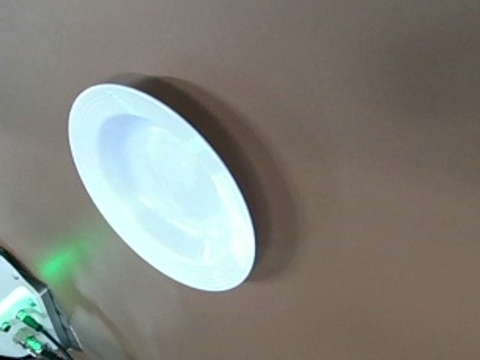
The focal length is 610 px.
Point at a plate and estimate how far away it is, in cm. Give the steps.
Pixel: (155, 176)
Edge pixels: (76, 102), (247, 273)
Apparent size = √((247 − 76)² + (273 − 102)²) = 242 px
True size ≈ 21.4 cm
Distance = focal length × true size / apparent size = 610 × 21.4 / 242 = 53.9 cm
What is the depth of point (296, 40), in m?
0.407
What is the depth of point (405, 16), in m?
0.353
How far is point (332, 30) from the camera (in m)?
0.387
